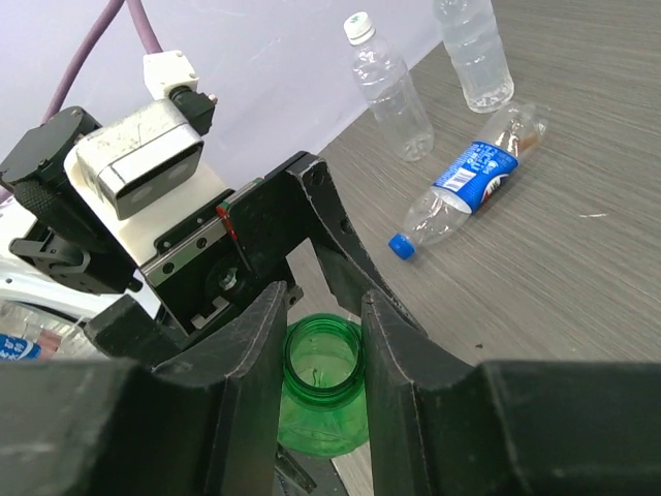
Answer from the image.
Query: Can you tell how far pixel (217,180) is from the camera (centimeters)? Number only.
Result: 20.9
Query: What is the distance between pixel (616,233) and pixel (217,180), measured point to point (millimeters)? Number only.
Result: 387
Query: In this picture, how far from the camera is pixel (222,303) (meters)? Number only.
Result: 0.219
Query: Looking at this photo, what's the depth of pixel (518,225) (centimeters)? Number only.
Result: 45.1
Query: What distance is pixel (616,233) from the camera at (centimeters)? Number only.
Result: 39.4
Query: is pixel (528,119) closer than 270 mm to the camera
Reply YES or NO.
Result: NO
